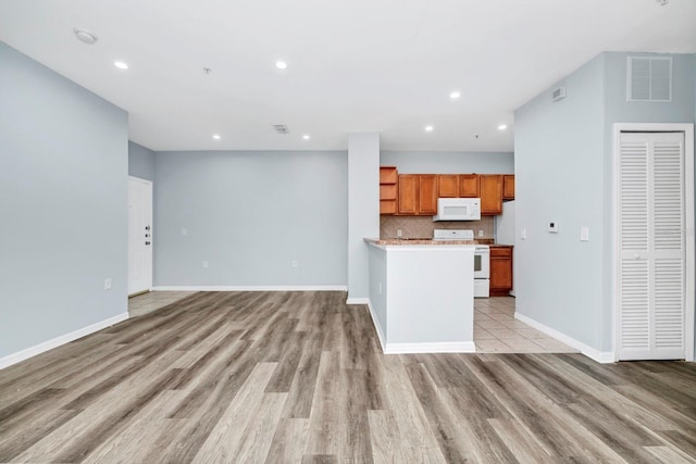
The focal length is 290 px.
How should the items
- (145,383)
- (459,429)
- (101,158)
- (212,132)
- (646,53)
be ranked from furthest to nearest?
(212,132), (101,158), (646,53), (145,383), (459,429)

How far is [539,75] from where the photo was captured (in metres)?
3.01

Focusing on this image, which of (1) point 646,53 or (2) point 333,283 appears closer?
(1) point 646,53

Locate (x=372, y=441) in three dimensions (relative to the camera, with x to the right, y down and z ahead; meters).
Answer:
(0.13, 1.16, 1.62)

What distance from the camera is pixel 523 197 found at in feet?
12.3

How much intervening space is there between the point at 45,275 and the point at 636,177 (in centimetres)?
566

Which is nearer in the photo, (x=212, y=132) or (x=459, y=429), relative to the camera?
(x=459, y=429)

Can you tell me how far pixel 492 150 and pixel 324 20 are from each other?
15.8 feet

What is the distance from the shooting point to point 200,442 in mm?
1596

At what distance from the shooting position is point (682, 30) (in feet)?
7.74

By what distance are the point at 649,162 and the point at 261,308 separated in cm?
481

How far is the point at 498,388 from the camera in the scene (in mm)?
2160

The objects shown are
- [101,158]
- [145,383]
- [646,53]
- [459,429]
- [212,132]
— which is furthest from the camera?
[212,132]

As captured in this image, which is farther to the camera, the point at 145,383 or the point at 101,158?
the point at 101,158

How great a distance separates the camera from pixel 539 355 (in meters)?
2.74

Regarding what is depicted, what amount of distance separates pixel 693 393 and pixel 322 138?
196 inches

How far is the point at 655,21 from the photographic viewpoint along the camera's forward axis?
7.39 ft

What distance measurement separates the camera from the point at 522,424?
1.76 metres

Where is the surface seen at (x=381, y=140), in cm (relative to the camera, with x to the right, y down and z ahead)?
(59, -163, 522)

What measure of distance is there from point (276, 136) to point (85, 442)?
433cm

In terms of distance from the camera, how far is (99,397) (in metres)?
2.05

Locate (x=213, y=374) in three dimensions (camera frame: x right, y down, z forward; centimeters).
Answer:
(-109, 116, 238)

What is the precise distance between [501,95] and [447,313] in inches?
103
